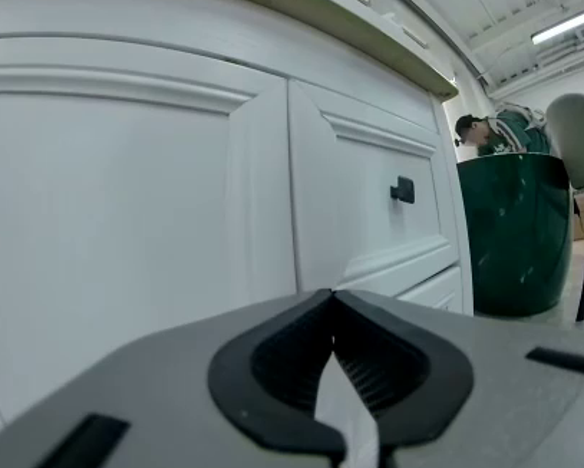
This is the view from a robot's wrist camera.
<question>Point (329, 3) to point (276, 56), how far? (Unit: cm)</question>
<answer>Around 9.8 centimetres, point to point.</answer>
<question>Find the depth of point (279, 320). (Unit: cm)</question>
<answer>Maybe 8.7 centimetres.</answer>
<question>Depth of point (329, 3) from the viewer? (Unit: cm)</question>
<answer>About 15.3 centimetres from the camera.</answer>
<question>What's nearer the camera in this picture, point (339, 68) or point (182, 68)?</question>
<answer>The closer one is point (182, 68).</answer>
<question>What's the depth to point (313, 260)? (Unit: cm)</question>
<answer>Point (313, 260) sits about 18.1 centimetres away.</answer>
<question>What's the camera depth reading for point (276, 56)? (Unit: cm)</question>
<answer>About 16.7 centimetres from the camera.</answer>
